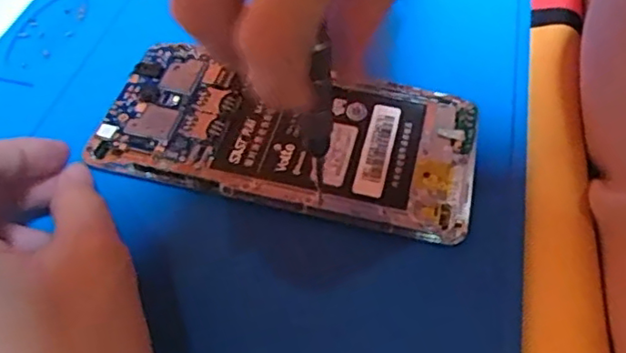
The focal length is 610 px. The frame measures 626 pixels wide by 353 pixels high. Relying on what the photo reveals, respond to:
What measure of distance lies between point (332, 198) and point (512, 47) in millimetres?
117

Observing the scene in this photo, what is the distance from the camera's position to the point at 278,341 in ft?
0.626

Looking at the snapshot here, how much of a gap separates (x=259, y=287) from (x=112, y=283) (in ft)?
0.182

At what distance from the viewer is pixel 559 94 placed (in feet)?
0.857

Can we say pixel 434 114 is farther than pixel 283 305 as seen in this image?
Yes

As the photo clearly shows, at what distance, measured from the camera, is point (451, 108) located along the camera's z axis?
245 millimetres

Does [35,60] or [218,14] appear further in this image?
[35,60]

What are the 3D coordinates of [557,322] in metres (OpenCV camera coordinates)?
(0.077, 0.046, 0.194)

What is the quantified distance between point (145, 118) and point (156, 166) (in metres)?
0.023

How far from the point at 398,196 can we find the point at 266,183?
0.156ft

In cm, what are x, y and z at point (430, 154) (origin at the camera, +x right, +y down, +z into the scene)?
(4.5, -0.8, 23.1)

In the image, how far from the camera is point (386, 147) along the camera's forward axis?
23.3 centimetres

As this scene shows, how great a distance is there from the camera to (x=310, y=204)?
215mm

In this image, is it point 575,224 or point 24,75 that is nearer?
point 575,224

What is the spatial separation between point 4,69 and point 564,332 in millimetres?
240

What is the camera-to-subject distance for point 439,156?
0.759 ft

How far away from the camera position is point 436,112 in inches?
9.62

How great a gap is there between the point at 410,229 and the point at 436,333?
1.44 inches

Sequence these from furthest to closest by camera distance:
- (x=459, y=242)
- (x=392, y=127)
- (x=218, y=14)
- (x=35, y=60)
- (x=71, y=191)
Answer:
(x=35, y=60) → (x=392, y=127) → (x=459, y=242) → (x=71, y=191) → (x=218, y=14)

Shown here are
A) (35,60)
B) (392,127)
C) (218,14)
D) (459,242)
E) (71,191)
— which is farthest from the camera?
(35,60)

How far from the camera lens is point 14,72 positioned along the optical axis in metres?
0.259

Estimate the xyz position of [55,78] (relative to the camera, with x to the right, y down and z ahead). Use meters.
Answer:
(-0.109, -0.041, 0.259)

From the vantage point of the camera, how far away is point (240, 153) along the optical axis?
230mm
